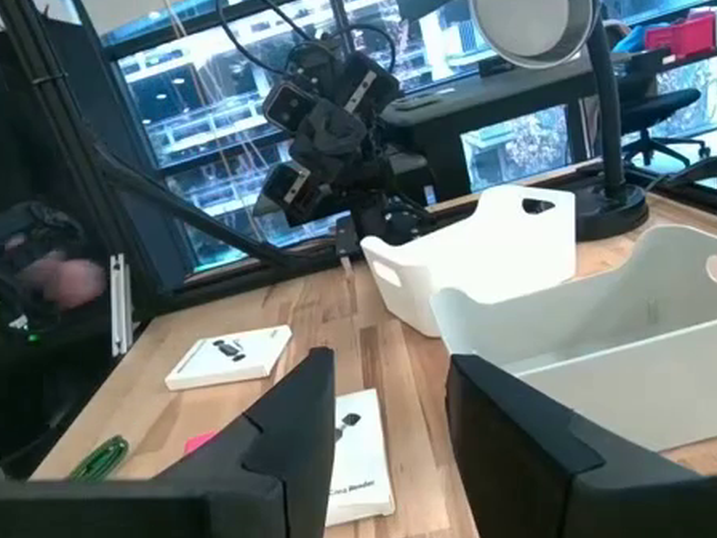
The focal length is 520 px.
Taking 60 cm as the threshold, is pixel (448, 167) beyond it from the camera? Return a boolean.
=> True
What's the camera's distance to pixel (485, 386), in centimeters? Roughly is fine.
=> 9
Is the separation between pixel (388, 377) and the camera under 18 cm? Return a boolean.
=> False
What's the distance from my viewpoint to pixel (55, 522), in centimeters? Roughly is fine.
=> 4
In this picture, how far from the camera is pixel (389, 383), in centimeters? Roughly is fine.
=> 44
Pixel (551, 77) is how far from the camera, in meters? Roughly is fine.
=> 1.01
